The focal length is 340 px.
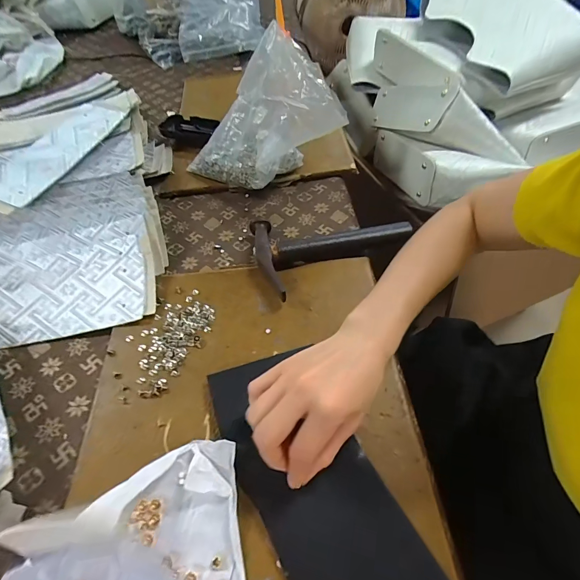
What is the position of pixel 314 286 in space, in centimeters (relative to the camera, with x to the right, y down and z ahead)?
(3.0, -0.4, 41.9)

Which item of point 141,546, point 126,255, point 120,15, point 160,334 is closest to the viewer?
point 141,546

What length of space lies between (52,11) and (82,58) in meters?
0.250

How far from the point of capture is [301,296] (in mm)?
410

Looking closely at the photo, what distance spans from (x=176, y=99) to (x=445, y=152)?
568 mm

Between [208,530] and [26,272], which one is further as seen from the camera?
[26,272]

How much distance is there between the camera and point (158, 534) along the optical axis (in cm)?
27.5

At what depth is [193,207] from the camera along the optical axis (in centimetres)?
52.8

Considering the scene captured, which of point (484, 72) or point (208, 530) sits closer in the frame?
point (208, 530)

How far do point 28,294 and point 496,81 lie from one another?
35.27 inches

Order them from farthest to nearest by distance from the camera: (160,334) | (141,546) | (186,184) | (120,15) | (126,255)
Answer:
(120,15)
(186,184)
(126,255)
(160,334)
(141,546)

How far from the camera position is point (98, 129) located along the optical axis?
52.1 centimetres

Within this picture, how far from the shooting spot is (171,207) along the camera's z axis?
1.743 ft

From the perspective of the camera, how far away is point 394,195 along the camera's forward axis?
767 mm

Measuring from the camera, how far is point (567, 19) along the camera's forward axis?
715mm

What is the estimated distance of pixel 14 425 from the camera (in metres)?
0.349

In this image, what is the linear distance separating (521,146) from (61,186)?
848 millimetres

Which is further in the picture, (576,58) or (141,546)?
(576,58)

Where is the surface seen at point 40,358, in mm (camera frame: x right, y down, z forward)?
(-289, 80, 393)

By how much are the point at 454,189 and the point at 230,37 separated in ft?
1.861

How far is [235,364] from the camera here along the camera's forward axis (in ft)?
1.190

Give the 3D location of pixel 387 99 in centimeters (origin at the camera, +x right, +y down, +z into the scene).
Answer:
(23.3, -45.4, 80.9)

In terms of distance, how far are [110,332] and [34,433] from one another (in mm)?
120
